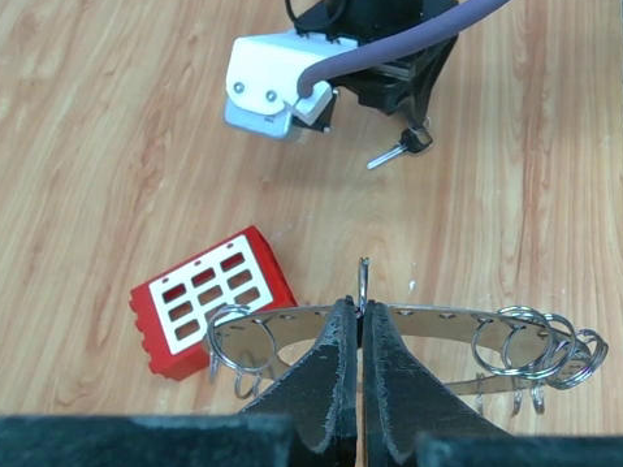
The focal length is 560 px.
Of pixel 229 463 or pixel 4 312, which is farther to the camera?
pixel 4 312

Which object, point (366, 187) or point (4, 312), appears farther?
point (4, 312)

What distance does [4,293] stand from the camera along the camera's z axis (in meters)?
0.46

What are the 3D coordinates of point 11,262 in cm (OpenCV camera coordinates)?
(-24.0, 2.3, 47.4)

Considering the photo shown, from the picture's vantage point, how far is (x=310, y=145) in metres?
0.45

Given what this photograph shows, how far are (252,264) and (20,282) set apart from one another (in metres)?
0.21

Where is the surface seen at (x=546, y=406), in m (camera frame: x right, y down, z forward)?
(0.140, 0.103, 0.319)

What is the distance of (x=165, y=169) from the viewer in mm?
474

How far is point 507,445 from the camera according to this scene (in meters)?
0.03

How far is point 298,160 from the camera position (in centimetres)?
44.3

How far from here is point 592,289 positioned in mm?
341

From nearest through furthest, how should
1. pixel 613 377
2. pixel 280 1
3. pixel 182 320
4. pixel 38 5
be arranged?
pixel 613 377
pixel 182 320
pixel 280 1
pixel 38 5

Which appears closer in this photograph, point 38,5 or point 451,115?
point 451,115

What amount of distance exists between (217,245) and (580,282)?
24.1 centimetres

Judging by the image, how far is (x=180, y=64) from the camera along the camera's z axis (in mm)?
522

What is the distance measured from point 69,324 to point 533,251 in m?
0.34

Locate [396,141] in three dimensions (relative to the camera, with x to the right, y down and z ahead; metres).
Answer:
(0.065, -0.070, 0.428)

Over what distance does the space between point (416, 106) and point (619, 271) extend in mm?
172

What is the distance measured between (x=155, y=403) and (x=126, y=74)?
0.998 ft

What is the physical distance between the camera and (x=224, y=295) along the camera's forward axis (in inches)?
14.59

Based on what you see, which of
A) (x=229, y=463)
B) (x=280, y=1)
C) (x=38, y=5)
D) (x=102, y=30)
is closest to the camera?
(x=229, y=463)

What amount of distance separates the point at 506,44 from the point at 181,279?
30.8 centimetres

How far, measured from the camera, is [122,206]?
0.47 meters
